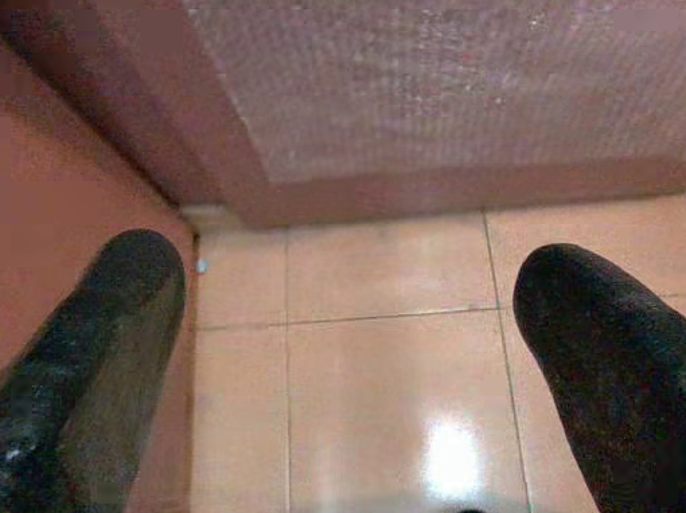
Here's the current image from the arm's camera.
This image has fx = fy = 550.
From the tiled floor located at x=393, y=365 to point x=74, y=387 it is 69 cm.
Seen from the camera, of point x=640, y=364 and the tiled floor located at x=393, y=365 the further one is the tiled floor located at x=393, y=365.
Point x=46, y=10 sits 36 cm from the camera.
Between point x=136, y=281 and point x=74, y=387, the one lying at greater depth is point x=136, y=281.
Along the camera's viewing axis, point x=115, y=108 is 48 cm out.
